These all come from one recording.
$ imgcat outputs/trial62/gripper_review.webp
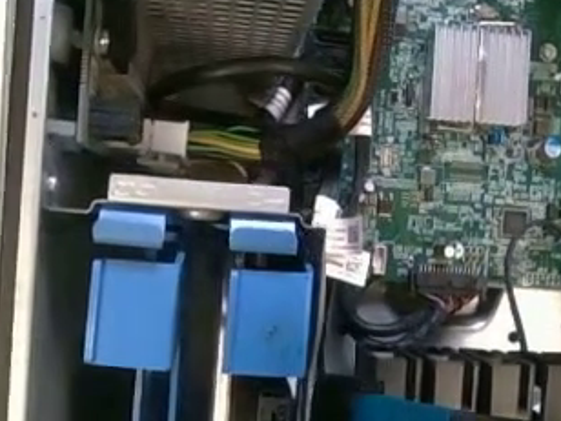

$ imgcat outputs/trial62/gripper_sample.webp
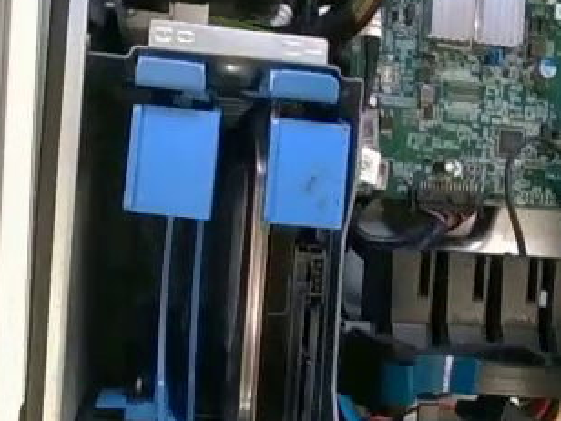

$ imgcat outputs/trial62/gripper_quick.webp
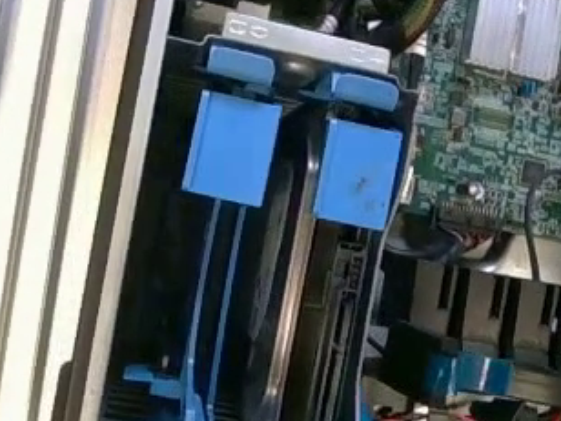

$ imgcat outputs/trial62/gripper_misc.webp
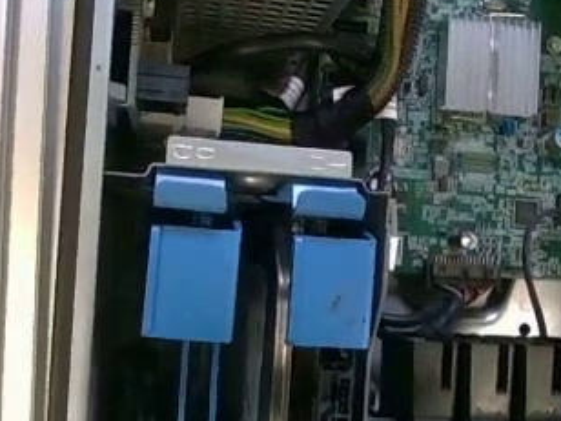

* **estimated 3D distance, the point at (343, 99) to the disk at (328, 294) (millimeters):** 95
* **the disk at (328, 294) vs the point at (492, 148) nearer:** disk at (328, 294)
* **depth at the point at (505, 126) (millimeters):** 323
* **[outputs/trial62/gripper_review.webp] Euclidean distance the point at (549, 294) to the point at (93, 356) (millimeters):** 237
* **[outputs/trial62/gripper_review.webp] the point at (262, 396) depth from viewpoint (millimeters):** 185
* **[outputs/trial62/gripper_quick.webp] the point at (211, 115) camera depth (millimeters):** 183
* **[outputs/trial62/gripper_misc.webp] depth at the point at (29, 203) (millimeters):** 318
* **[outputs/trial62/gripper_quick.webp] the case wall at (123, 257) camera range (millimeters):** 166
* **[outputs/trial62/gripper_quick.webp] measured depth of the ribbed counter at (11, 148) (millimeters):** 330
